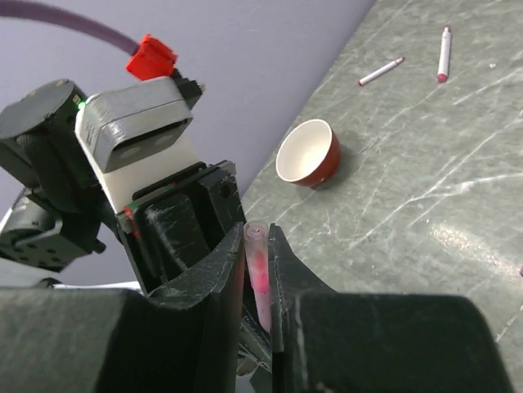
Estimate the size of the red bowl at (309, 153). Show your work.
Physical size ~ 11.7 cm
Edges: (302, 185), (316, 119)
Size in pixels = sqrt((316 - 302)**2 + (185 - 119)**2) = 67 px
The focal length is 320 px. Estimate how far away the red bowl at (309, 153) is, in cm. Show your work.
Depth = focal length * physical size / size in pixels = 320 * 11.7 / 67 = 55.9 cm
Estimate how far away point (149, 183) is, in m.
0.184
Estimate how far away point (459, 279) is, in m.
0.344
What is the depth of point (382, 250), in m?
0.422
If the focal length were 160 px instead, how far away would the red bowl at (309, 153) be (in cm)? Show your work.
Depth = focal length * physical size / size in pixels = 160 * 11.7 / 67 = 27.9 cm
